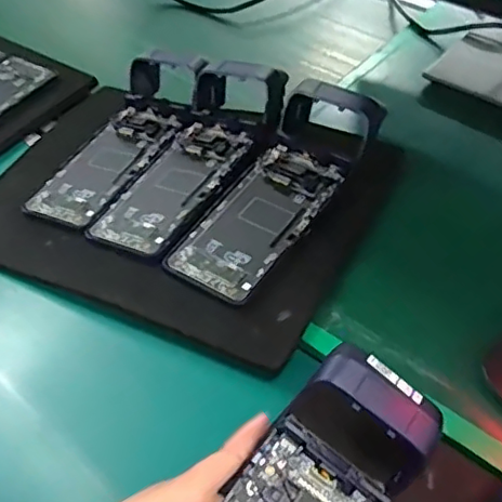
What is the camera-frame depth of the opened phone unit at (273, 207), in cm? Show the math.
Edge pixels: (354, 91), (202, 290)
Real size parallel to the image plane ≈ 20.3 cm
Size in pixels = √((354 − 202)² + (290 − 91)²) = 250 px
Focal length ≈ 620 px
Distance from the camera = focal length × real size ÷ size in pixels = 620 × 20.3 ÷ 250 = 50.3 cm
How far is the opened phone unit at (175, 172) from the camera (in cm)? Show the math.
Edge pixels: (261, 67), (127, 253)
Real size parallel to the image plane ≈ 19.7 cm
Size in pixels = √((261 − 127)² + (253 − 67)²) = 229 px
Distance from the camera = focal length × real size ÷ size in pixels = 620 × 19.7 ÷ 229 = 53.3 cm
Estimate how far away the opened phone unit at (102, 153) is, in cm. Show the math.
Edge pixels: (184, 59), (57, 225)
Real size parallel to the image plane ≈ 19.5 cm
Size in pixels = √((184 − 57)² + (225 − 59)²) = 209 px
Distance from the camera = focal length × real size ÷ size in pixels = 620 × 19.5 ÷ 209 = 57.8 cm
